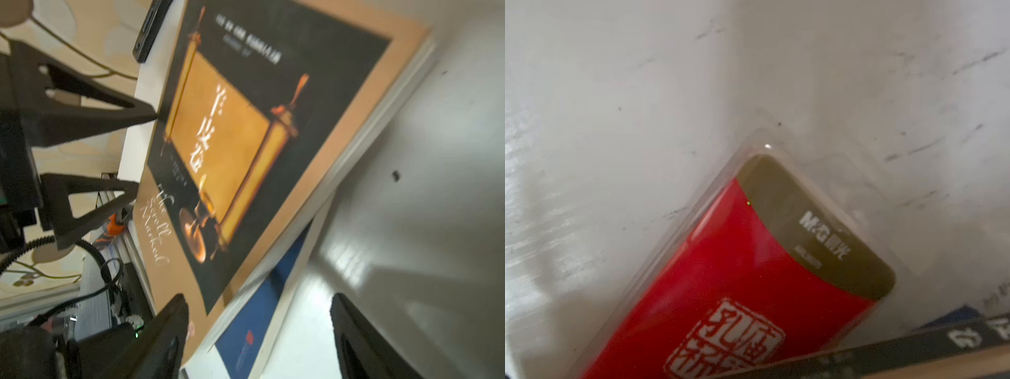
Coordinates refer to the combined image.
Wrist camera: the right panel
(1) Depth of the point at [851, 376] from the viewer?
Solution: about 3.8 inches
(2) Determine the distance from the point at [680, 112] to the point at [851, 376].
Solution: about 3.2 inches
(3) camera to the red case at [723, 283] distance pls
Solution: about 4.4 inches
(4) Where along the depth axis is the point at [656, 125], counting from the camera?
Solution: about 4.1 inches
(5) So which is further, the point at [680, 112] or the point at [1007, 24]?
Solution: the point at [1007, 24]
